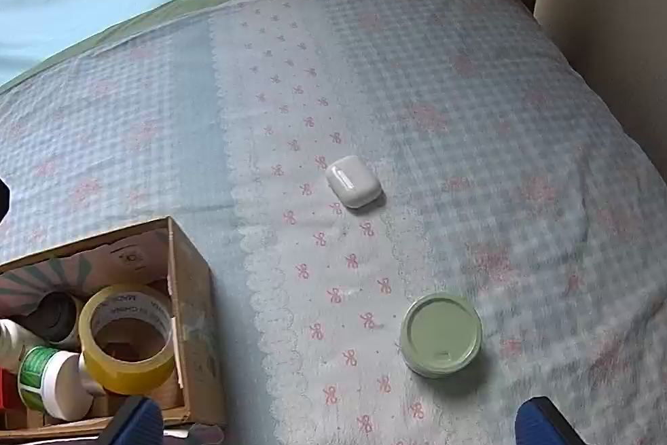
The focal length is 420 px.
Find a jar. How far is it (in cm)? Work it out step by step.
Position in the image: (440, 336)
Edge pixels: (441, 293), (441, 378)
Span in the image = 378 - 293 = 85 px
Actual span ~ 7.0 cm
Distance from the camera = focal length * actual span / span in the image = 420 * 7.0 / 85 = 34.6 cm
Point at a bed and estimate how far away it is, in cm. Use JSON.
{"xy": [541, 124], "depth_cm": 43.6}
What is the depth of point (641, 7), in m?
0.42
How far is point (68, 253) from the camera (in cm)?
32.1
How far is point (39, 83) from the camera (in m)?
0.55
